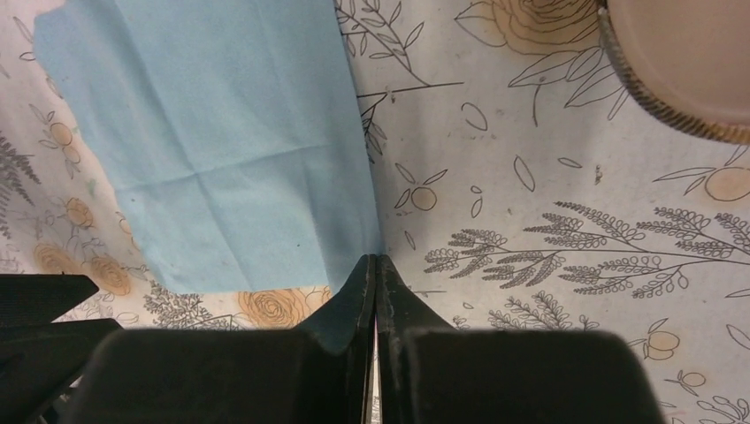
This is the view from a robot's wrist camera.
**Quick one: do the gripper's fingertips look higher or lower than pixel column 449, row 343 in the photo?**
Higher.

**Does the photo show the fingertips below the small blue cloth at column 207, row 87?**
Yes.

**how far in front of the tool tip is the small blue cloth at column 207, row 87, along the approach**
4.8 cm.

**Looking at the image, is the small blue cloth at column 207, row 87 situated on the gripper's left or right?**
Left.

